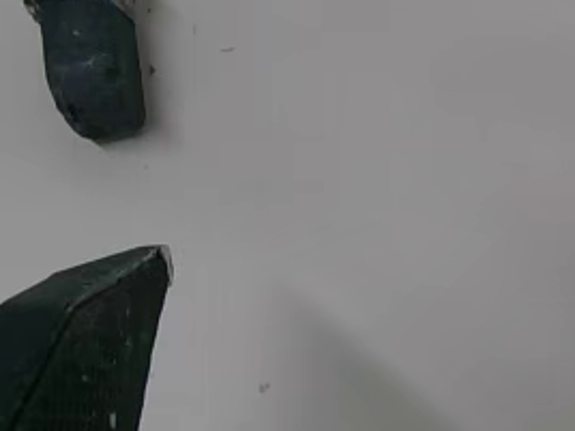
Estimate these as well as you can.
camera depth of the spot at pixel x=112, y=189	167 millimetres.
estimated depth of the spot at pixel x=207, y=106	168 millimetres.
Distance (the spot at pixel x=224, y=76, the spot at pixel x=157, y=31)	18 millimetres.
